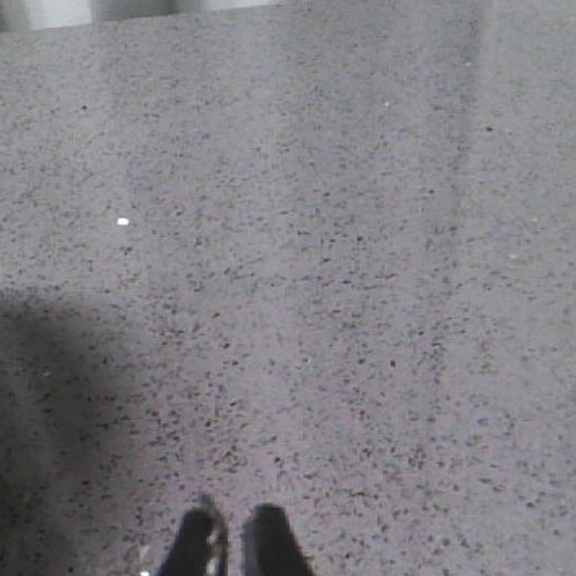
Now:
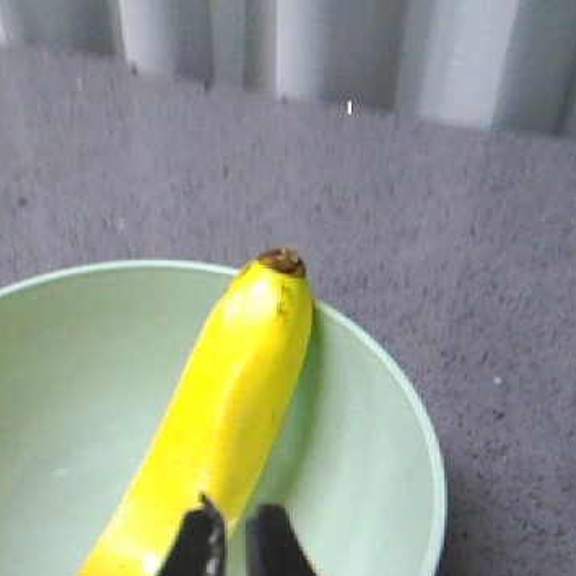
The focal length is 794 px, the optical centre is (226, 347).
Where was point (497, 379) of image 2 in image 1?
[122, 221]
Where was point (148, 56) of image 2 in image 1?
out of view
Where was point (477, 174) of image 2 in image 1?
[84, 61]
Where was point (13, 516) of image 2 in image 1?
out of view
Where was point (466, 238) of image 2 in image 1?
[79, 115]
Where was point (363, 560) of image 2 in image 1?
out of view
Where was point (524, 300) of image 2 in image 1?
[142, 149]
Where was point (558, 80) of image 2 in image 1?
out of view
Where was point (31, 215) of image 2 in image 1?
out of view
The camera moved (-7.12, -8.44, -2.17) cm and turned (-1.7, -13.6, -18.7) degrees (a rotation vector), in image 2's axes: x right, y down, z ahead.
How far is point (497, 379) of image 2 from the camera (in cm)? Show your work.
In image 1: (122, 221)
Lens distortion: small
With the camera's turn undone = (122, 221) rotated by (1.7, 13.6, 18.7) degrees = (358, 200)
Disparity in y = 200 - 379 = -179 px
Pixels from centre = 200 - 347 = -147 px
Depth = (focal length * move down - pixels from centre * move ahead) / disparity = (794 * (-8.44) - (-147) * (-2.17)) / (-179) = (-6701.36 - 318.99) / (-179) = -7020.35 / (-179) = 39.2 cm
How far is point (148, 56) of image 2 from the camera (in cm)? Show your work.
In image 1: out of view, so can't triangulate
Depth by eye ~ 65.8 cm
